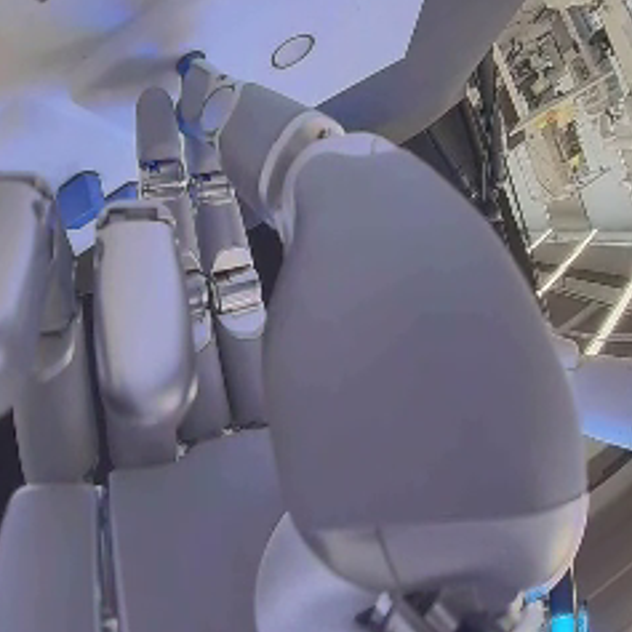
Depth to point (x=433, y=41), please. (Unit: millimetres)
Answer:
It's 234 mm away.
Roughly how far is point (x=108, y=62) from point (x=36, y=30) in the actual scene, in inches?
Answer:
It comes to 1.2 in.
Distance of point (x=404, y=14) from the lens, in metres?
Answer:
Maybe 0.171 m.
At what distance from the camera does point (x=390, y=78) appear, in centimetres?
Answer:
Looks like 26.6 cm.
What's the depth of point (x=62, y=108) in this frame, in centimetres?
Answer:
It's roughly 10.2 cm from the lens.
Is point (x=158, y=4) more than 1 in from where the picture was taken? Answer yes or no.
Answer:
Yes.
